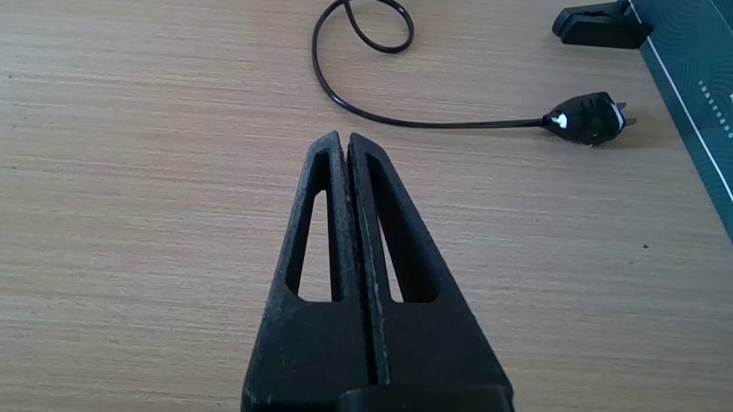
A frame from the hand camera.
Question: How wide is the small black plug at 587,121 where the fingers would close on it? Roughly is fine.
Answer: 3 centimetres

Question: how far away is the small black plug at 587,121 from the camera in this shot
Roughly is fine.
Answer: 29 centimetres

